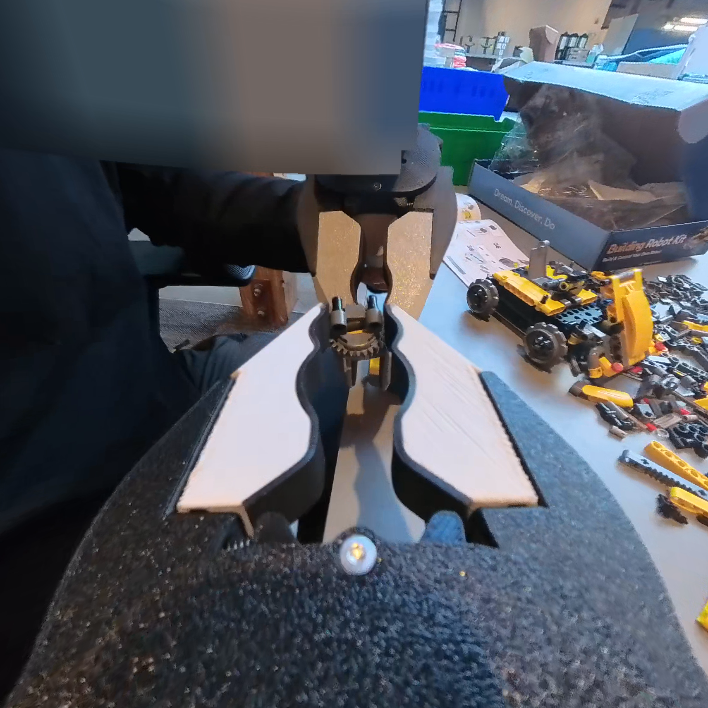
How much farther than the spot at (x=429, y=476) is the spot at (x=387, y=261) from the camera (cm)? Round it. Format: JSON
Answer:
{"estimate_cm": 11}
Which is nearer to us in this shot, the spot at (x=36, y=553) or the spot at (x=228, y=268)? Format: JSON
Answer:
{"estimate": "spot at (x=36, y=553)"}
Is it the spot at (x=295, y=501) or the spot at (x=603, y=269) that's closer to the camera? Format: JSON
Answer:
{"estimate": "spot at (x=295, y=501)"}
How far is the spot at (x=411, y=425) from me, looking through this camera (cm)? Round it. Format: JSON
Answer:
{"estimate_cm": 8}
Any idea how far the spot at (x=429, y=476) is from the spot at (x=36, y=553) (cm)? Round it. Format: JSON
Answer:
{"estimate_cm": 23}
